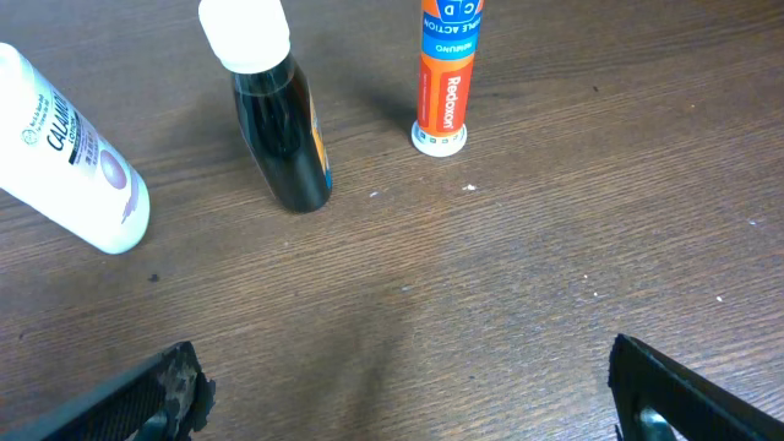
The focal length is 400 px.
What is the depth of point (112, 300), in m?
0.21
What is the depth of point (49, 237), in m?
0.23
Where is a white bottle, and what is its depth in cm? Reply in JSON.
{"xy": [67, 153], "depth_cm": 17.2}
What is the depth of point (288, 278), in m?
0.21
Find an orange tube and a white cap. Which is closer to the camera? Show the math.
Orange tube: pixel (446, 74), depth: about 19.9 cm
White cap: pixel (246, 33), depth: about 14.1 cm
Comparison: 14.1 < 19.9
Closer: white cap
